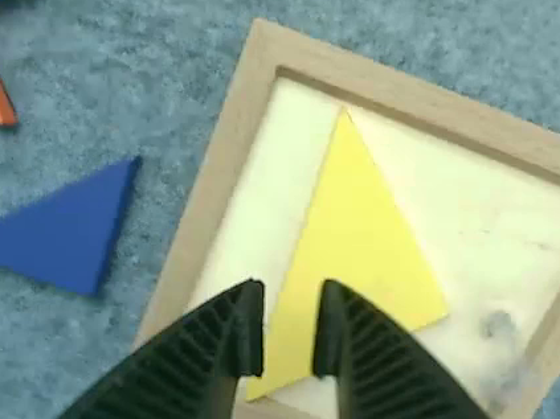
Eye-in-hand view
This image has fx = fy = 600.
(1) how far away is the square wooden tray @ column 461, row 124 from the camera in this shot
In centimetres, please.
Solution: roughly 16 centimetres
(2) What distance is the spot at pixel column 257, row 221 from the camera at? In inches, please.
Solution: roughly 7 inches
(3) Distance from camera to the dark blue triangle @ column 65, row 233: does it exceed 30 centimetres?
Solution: nope
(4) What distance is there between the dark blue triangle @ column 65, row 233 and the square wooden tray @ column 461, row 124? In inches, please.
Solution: roughly 5 inches
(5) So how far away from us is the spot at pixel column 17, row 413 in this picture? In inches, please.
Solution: roughly 8 inches
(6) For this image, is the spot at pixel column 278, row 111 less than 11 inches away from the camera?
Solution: yep
